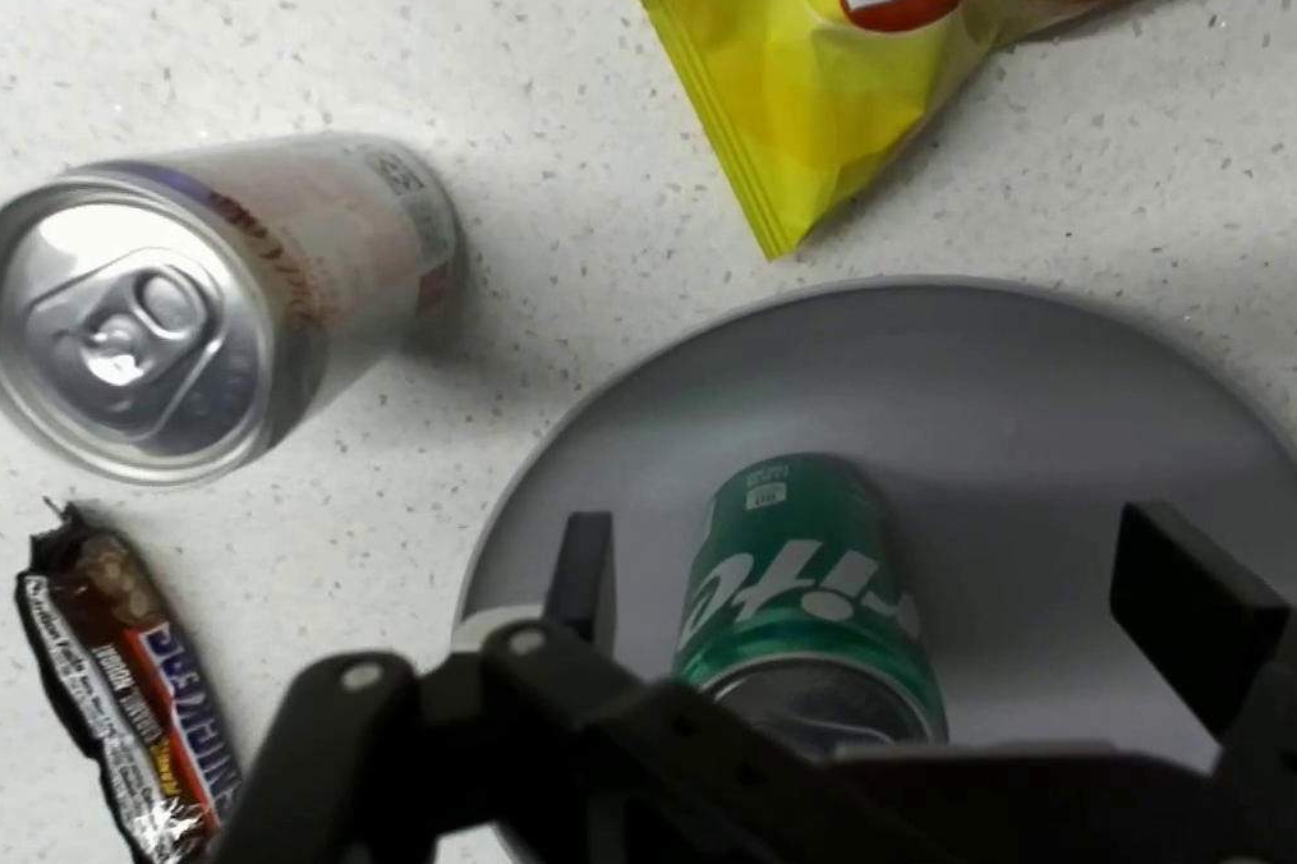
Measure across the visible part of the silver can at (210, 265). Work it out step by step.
True span ≈ 5.7 cm
Opposite edges: (196, 150), (237, 468)
Span in pixels = √((237 - 196)² + (468 - 150)²) = 321 px
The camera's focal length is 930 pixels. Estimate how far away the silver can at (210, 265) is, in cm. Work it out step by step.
Distance from the camera = focal length · true span / span in pixels = 930 · 5.7 / 321 = 16.5 cm
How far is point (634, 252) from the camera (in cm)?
25.1
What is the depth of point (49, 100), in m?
0.24
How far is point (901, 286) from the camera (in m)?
0.24
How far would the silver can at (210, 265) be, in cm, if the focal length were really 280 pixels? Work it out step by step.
Distance from the camera = focal length · true span / span in pixels = 280 · 5.7 / 321 = 5.0 cm
